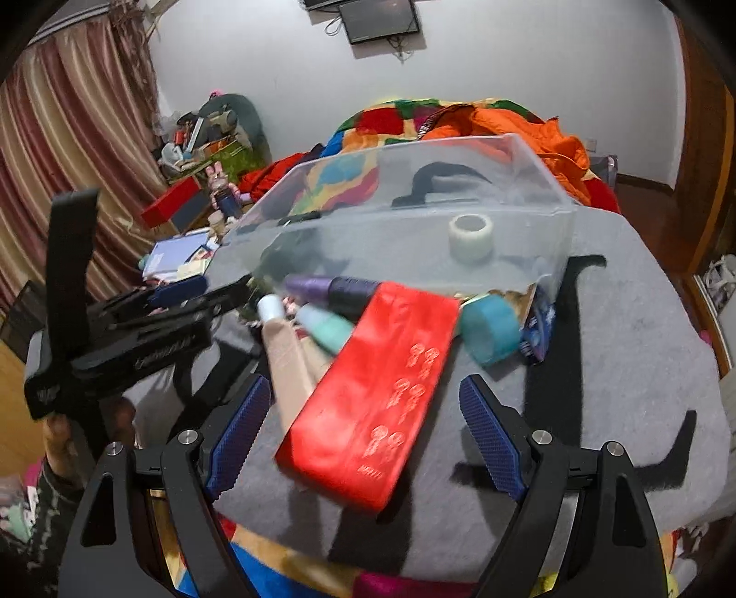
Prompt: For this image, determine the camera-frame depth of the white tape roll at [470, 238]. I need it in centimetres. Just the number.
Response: 16.0

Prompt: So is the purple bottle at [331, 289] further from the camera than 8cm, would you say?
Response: yes

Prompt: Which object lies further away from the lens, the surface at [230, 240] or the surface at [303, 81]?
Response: surface at [303, 81]

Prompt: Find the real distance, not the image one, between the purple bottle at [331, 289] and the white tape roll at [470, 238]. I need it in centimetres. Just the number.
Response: 9.8

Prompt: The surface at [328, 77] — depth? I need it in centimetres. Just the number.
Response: 130.9

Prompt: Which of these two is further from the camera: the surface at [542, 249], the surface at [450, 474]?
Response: surface at [542, 249]

